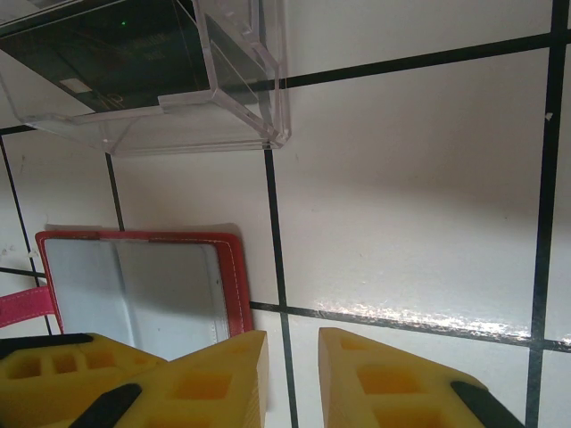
**What is the distance between the spot at pixel (272, 306) and the spot at pixel (285, 366), measured point to point, in centimetres?**
3.3 centimetres.

**Which is the more faraway one, the holder located at (143, 285) or the spot at pixel (242, 201)?**
The holder located at (143, 285).

**Estimate the distance from the camera to the spot at pixel (272, 306). (in centimetres)**
16.9 centimetres.

**Which is more close to camera, the spot at pixel (285, 366) or the spot at pixel (302, 95)?**
The spot at pixel (302, 95).

**What's the range from the camera to the spot at pixel (330, 146), in centimetres?**
13.9 centimetres.

**How far from the camera would you say the spot at pixel (528, 127) is, in centimetres?**
11.0 centimetres.

